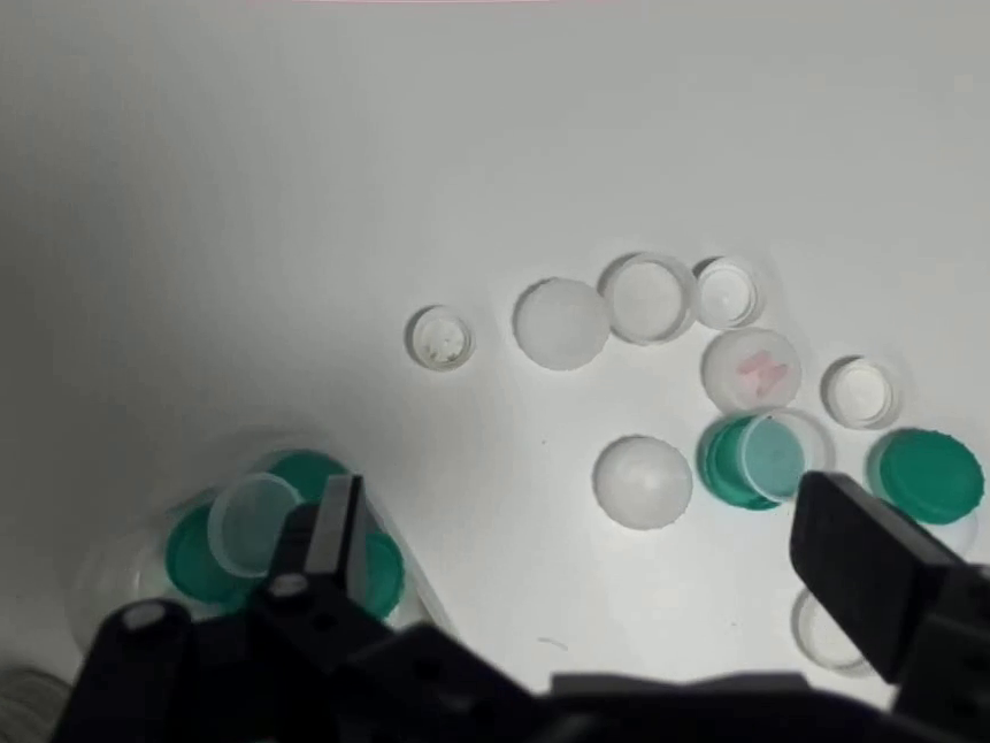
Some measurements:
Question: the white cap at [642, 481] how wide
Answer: Approximately 1.7 inches

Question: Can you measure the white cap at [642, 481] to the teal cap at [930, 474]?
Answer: Approximately 4.9 inches

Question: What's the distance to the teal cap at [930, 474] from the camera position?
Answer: Approximately 13.3 inches

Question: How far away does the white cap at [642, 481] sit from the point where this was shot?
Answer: Approximately 13.2 inches

